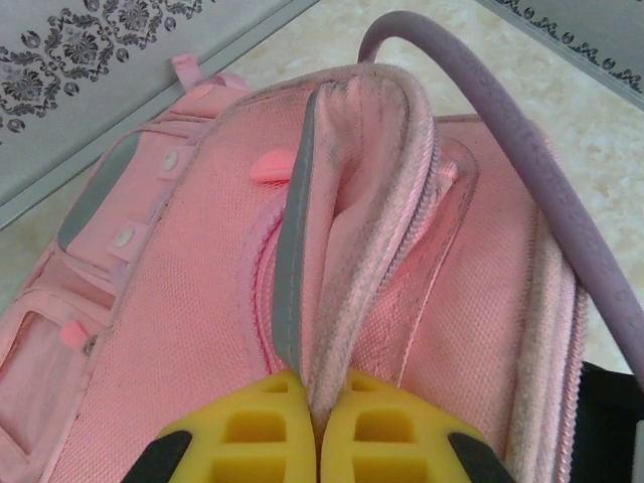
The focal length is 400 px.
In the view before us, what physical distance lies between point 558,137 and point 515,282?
0.407 m

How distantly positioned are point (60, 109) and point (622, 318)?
0.457 metres

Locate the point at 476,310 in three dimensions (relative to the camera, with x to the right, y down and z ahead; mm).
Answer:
(36, 15, 89)

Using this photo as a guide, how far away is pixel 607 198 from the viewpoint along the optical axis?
389mm

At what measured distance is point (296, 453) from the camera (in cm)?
5.9

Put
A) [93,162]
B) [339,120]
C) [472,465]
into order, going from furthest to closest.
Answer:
[93,162] > [339,120] > [472,465]

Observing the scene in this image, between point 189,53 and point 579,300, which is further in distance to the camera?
point 189,53

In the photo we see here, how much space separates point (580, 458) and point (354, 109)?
0.149m

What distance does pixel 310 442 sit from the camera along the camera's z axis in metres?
0.062

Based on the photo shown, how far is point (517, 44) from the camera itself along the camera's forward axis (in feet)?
1.499

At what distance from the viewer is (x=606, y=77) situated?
0.461 metres

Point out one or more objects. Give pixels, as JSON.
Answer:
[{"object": "student bag", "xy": [191, 332]}]

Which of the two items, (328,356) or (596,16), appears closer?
(328,356)

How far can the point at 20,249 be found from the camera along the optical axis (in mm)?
366

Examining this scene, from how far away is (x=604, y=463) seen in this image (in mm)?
138

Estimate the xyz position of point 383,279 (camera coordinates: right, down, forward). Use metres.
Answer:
(0.014, 0.007, 0.079)

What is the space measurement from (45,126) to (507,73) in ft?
1.605

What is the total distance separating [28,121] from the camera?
367 mm
